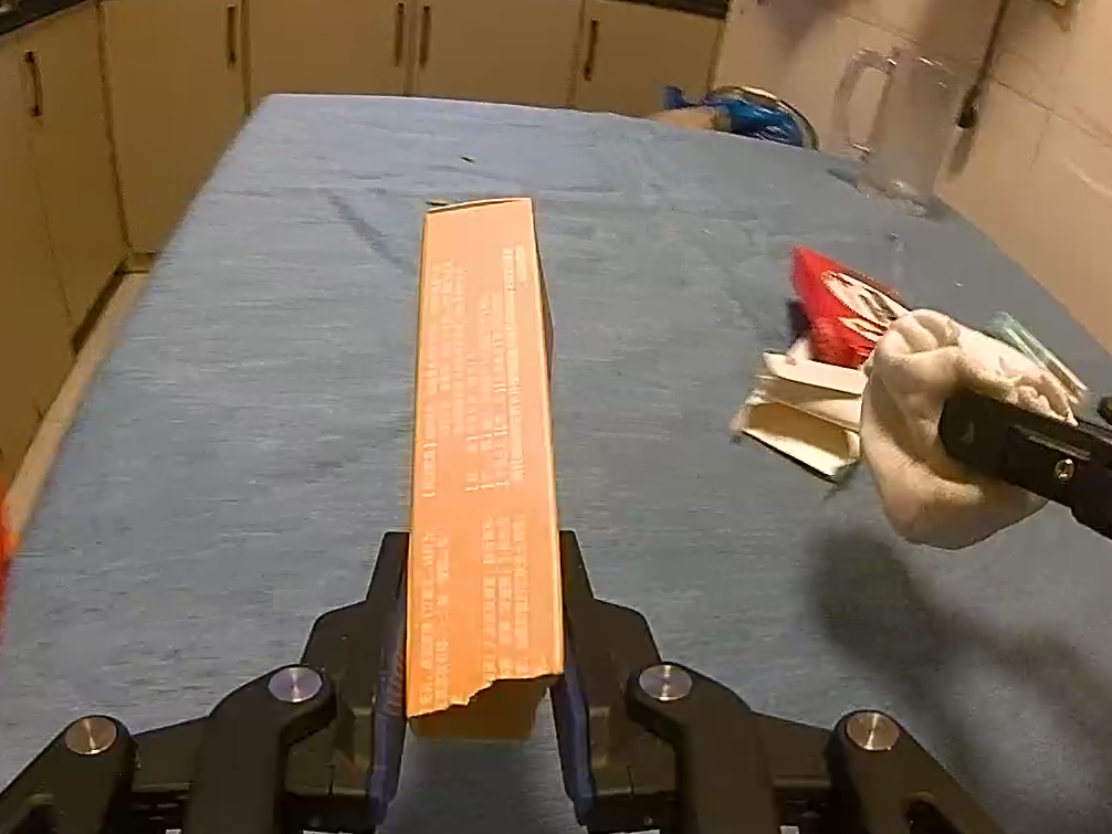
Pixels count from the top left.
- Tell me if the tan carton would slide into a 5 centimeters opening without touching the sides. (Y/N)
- Y
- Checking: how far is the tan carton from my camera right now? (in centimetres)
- 9.5 centimeters
